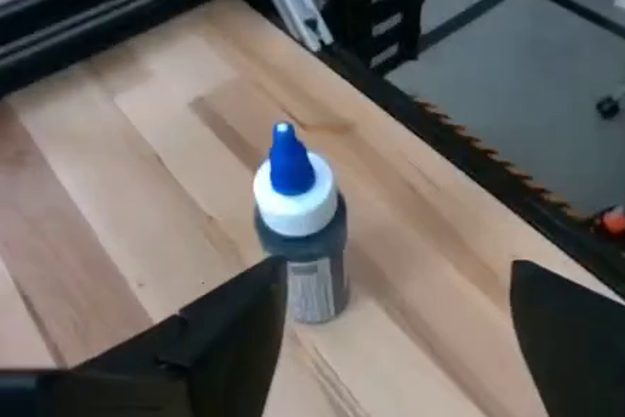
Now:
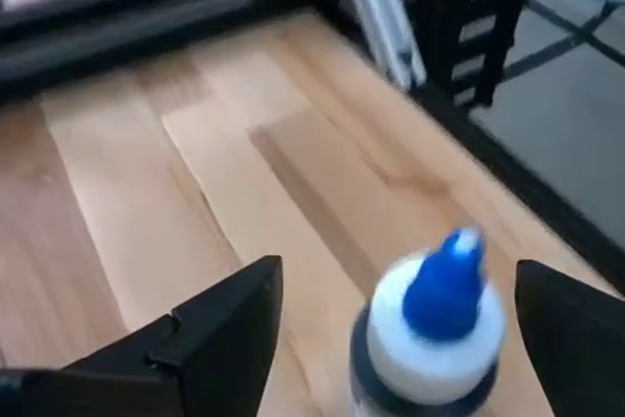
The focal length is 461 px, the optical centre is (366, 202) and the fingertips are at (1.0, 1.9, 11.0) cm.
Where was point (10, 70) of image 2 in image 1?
out of view
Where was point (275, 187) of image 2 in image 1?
[216, 143]
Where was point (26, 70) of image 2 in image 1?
out of view
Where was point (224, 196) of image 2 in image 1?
[176, 156]
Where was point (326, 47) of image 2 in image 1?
[247, 24]
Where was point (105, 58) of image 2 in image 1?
[61, 56]
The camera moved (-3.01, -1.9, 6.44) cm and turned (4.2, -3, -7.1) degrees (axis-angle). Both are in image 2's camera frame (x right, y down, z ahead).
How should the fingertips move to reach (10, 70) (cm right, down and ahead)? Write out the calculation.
In image 1: out of view, so can't triangulate
Depth ≈ 25.2 cm
Right of the camera ≈ -19.8 cm
Down from the camera ≈ -7.4 cm
From the fingertips = (right, down, depth) − fingertips = (-19.8, -7.4, 25.2) − (1.0, 1.9, 11.0) = (-20.8, -9.3, 14.2) cm
Between the fingers? no
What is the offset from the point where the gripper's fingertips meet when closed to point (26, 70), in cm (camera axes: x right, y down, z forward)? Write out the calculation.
In image 1: out of view, so can't triangulate
Depth ≈ 25.5 cm
Right of the camera ≈ -19.1 cm
Down from the camera ≈ -7.4 cm
From the fingertips = (right, down, depth) − fingertips = (-19.1, -7.4, 25.5) − (1.0, 1.9, 11.0) = (-20.1, -9.3, 14.5) cm
Between the fingers? no
